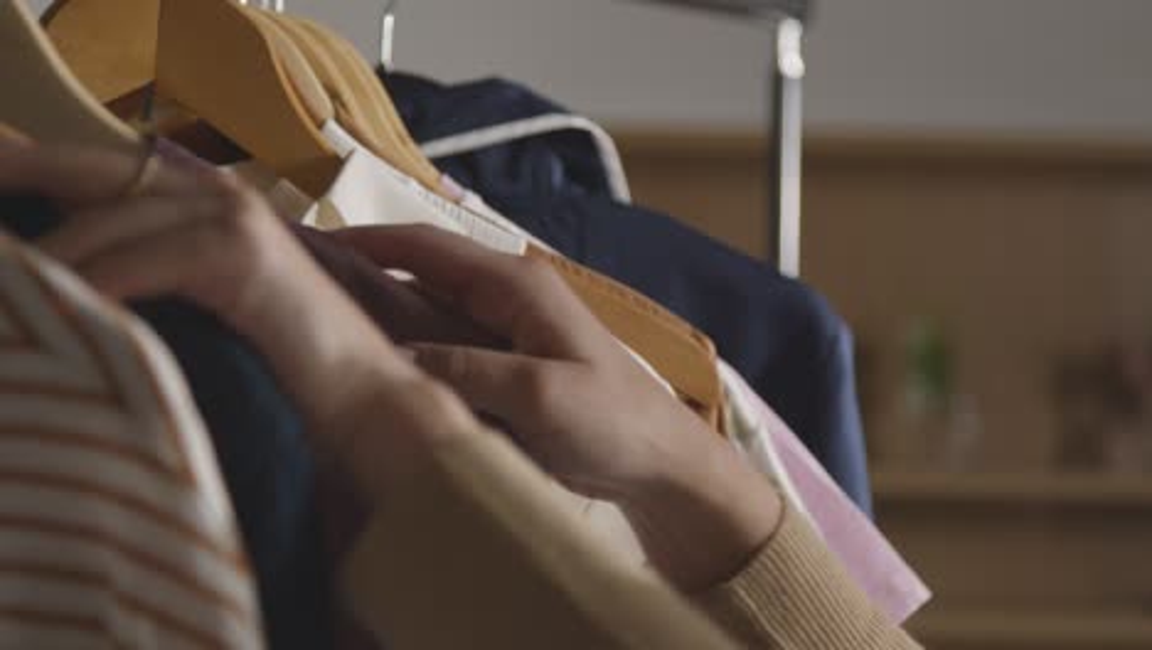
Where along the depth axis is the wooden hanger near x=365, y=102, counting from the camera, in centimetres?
114.8 cm
